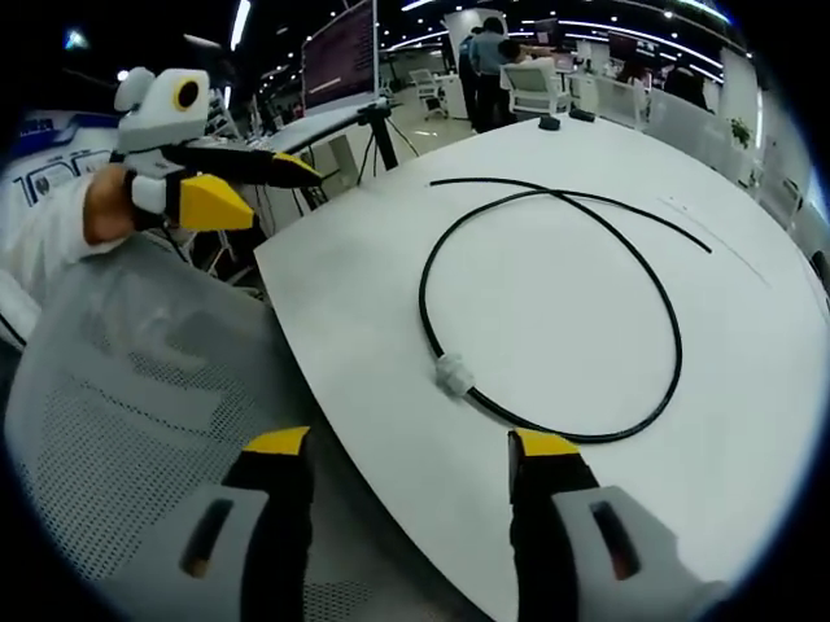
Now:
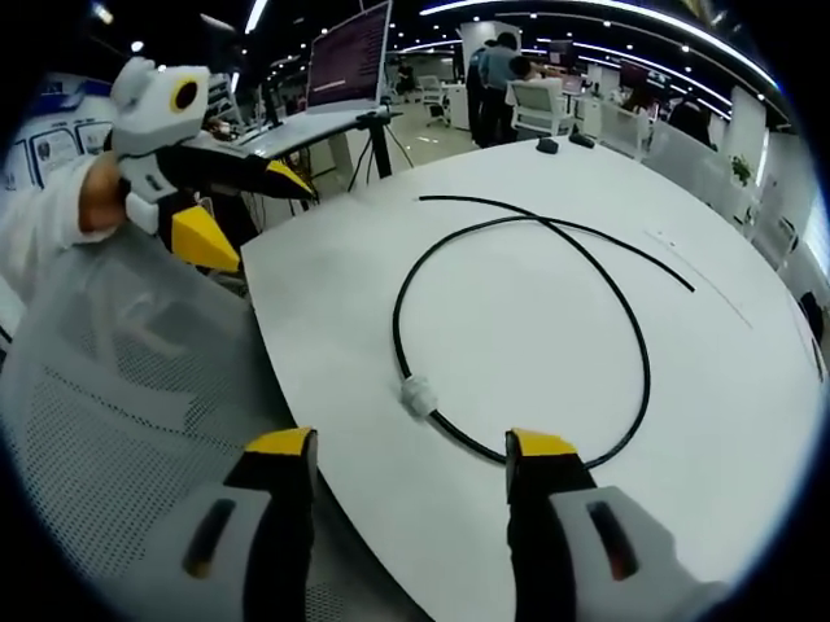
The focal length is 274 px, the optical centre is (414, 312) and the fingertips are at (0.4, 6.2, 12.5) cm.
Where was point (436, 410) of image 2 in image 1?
[473, 387]
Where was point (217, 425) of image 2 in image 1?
[244, 425]
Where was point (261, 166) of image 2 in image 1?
[267, 157]
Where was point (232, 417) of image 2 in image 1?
[258, 416]
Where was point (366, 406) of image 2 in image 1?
[398, 390]
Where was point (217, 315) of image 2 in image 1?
[237, 320]
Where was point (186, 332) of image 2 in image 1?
[207, 338]
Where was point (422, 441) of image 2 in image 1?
[459, 421]
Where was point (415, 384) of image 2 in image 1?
[449, 362]
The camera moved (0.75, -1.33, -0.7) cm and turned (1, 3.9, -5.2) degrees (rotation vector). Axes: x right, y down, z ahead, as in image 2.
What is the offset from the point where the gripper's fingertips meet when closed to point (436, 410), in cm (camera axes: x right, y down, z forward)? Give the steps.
Same point in image 1: (473, 387)
Lens distortion: too large to triangulate
Depth ≈ 20.2 cm
Right of the camera ≈ 1.6 cm
Down from the camera ≈ 7.6 cm
From the fingertips = (right, down, depth) − fingertips = (1.6, 7.6, 20.2) − (0.4, 6.2, 12.5) = (1.2, 1.4, 7.7) cm
If I closed now, would that point be between the fingertips? no
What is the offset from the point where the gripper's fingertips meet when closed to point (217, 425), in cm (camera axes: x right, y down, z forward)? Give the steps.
Same point in image 1: (244, 425)
Lens distortion: too large to triangulate
Depth ≈ 16.2 cm
Right of the camera ≈ -15.7 cm
Down from the camera ≈ 9.0 cm
From the fingertips = (right, down, depth) − fingertips = (-15.7, 9.0, 16.2) − (0.4, 6.2, 12.5) = (-16.1, 2.8, 3.7) cm
If I closed now, would that point be between the fingertips? no
